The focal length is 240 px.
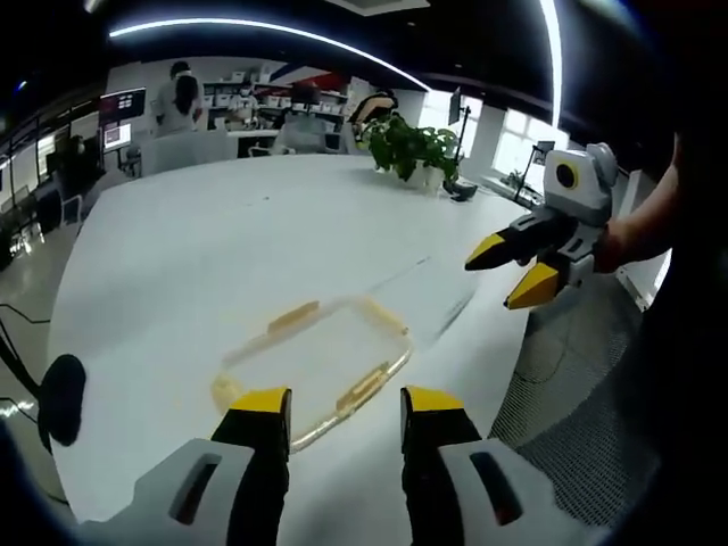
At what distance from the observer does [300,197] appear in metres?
0.577

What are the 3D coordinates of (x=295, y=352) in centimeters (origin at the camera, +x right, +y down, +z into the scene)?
(-5.9, 7.4, 22.0)

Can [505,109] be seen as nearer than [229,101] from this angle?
No

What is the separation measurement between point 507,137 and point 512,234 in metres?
6.113

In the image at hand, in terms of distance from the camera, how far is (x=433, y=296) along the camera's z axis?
0.337 meters

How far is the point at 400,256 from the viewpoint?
415 mm

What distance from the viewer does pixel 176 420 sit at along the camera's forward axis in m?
0.129

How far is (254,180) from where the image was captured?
654 mm

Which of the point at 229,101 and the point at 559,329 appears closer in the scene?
the point at 559,329

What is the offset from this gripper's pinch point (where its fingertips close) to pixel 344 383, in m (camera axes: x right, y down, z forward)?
(-0.009, 0.047, 0.078)

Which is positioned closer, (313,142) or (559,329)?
(559,329)

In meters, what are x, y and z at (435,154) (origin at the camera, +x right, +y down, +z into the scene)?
(0.286, -0.443, 0.771)

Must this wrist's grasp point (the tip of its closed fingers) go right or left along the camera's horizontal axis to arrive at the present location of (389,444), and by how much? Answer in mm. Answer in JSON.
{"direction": "right", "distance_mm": 29}

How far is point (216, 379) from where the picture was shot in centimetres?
17.4

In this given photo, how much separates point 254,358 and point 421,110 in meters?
6.638

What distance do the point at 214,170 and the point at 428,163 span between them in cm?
81.5

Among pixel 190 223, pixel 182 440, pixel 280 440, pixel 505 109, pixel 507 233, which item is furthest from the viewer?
pixel 505 109

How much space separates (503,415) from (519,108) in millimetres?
6434

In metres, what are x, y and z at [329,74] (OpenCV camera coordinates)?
(-0.669, -4.885, 4.337)

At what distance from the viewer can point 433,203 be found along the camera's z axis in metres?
0.781

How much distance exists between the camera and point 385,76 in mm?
4692

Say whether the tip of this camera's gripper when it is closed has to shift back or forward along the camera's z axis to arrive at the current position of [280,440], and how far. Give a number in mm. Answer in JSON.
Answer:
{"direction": "back", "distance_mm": 57}

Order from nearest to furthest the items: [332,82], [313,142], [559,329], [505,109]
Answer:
1. [559,329]
2. [313,142]
3. [505,109]
4. [332,82]

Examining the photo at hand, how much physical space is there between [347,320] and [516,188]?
13.515 ft

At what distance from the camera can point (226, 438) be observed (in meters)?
0.061

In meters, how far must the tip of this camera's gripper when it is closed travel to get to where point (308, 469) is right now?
0.098

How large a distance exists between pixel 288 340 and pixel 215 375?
83mm
